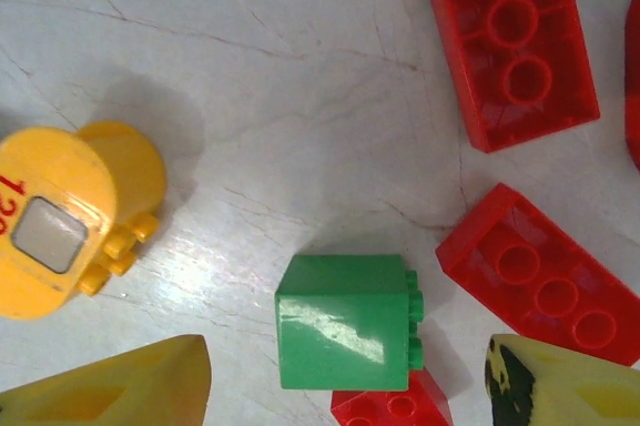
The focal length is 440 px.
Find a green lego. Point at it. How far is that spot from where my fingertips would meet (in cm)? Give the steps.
Where the fingertips would meet: at (346, 357), depth ≈ 9.3 cm
Green lego: at (343, 321), depth ≈ 12.4 cm
Ahead = object depth - fingertip depth = 12.4 - 9.3 = 3.1 cm
Right of the fingertips ≈ 0.0 cm
Down from the fingertips ≈ 0.1 cm
Distance = √(ahead² + right² + down²) = √(3.1² + 0.0² + 0.1²) = 3.1 cm
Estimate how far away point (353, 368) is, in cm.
12.8
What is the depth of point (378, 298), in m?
0.122
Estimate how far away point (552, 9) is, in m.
0.113
